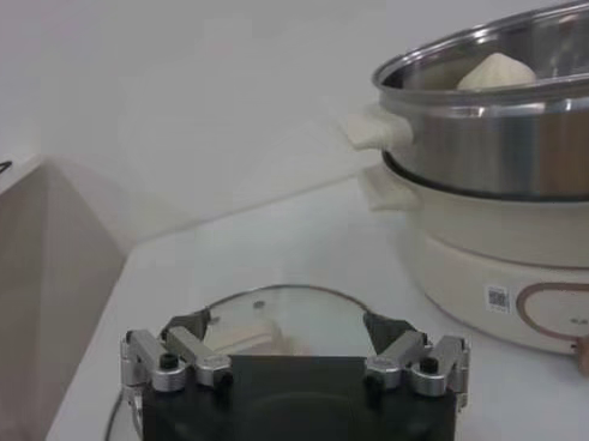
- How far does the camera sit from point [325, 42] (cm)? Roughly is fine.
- Looks like 61 centimetres.
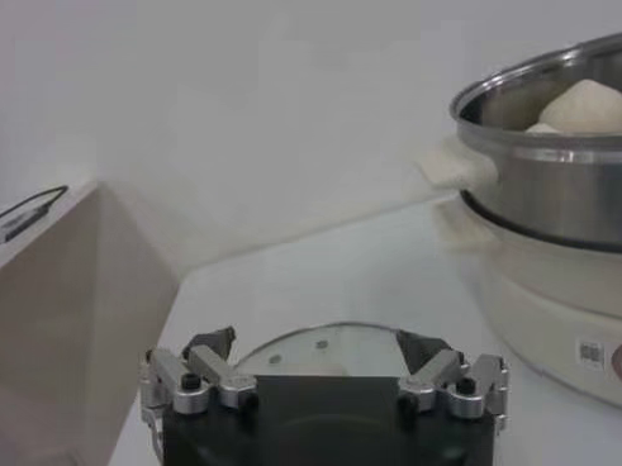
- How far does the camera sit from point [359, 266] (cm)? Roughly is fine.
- Looks like 59 centimetres.
